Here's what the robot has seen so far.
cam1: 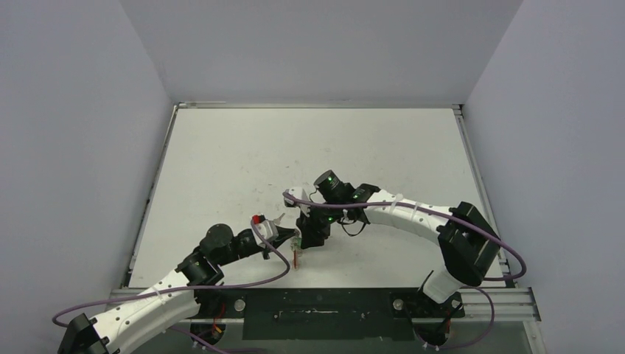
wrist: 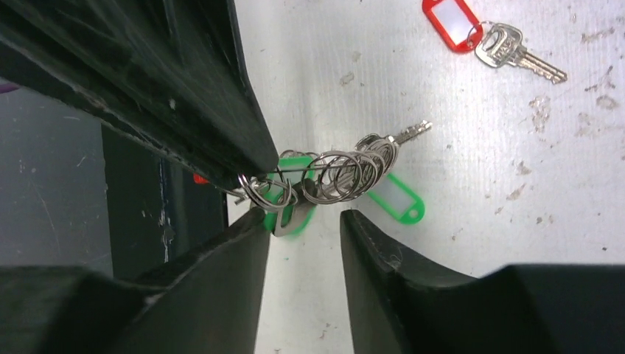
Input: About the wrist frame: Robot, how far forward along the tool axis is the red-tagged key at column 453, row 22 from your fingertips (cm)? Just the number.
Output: 12.5
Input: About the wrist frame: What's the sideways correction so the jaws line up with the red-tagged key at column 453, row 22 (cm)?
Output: right 9.6
